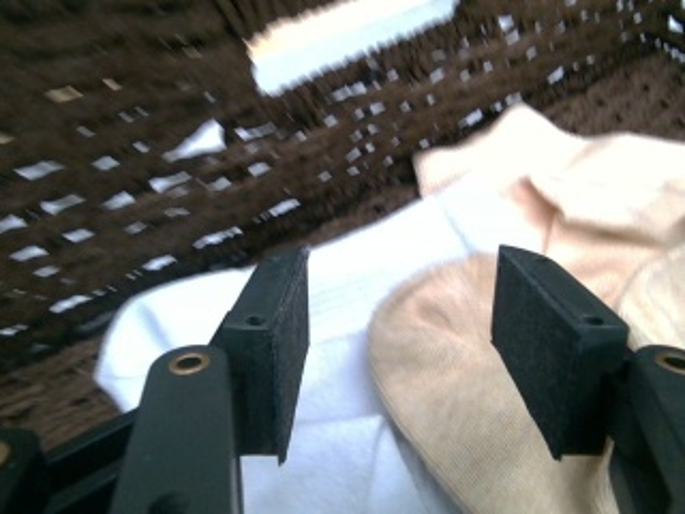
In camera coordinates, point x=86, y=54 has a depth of 10 centimeters.
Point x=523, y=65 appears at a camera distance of 19 centimeters.
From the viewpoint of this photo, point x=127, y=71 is 11 centimeters away.
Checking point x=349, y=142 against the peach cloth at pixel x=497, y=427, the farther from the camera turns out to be point x=349, y=142.
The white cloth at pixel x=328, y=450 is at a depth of 12 centimeters.
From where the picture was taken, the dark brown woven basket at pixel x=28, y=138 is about 11 centimeters away.
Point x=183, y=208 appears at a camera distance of 15 centimeters.
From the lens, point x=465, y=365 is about 13 centimeters away.
